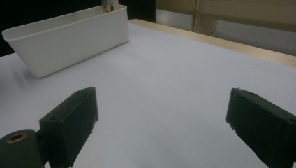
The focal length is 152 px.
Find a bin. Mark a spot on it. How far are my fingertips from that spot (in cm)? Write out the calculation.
Where the fingertips would meet: at (159, 92), depth ≈ 11.2 cm
Bin: at (69, 42), depth ≈ 34.4 cm
Forward = object depth − fingertip depth = 34.4 − 11.2 = 23.2 cm
Right of the fingertips ≈ -18.7 cm
Down from the fingertips ≈ -10.1 cm
Distance = √(forward² + right² + down²) = √(23.2² + (-18.7)² + (-10.1)²) = 31.5 cm
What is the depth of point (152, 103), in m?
0.256
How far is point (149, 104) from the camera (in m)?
0.254
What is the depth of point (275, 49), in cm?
163.2
